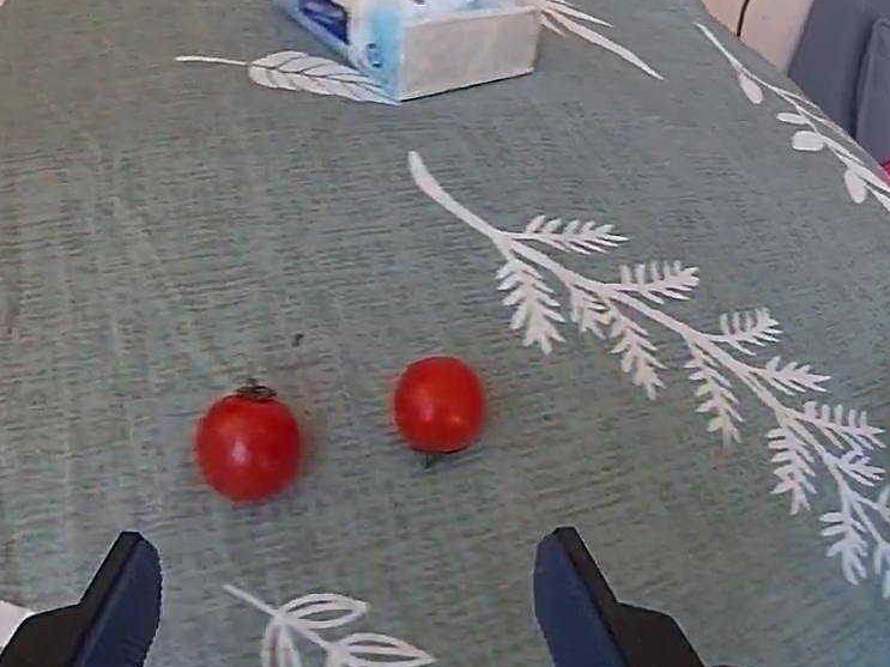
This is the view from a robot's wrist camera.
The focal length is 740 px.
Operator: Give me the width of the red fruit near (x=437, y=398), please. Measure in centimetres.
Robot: 2.6 cm
